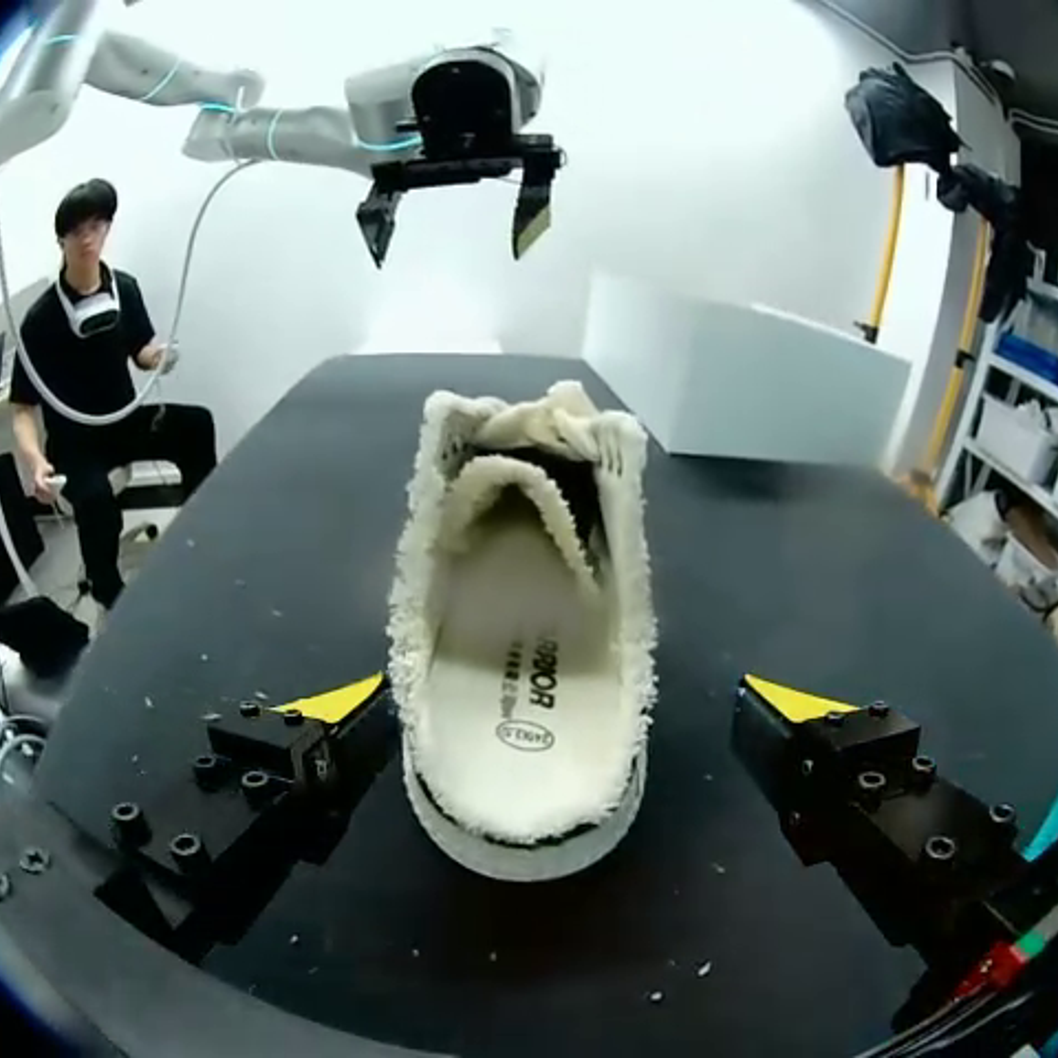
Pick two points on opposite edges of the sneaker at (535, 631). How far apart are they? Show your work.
True span ≈ 7.9 cm
Edges: (391, 631), (655, 631)
Span in the image = 655 - 391 = 264 px
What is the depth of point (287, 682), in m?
0.158
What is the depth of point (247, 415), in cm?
139.5
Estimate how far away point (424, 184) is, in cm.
26.1
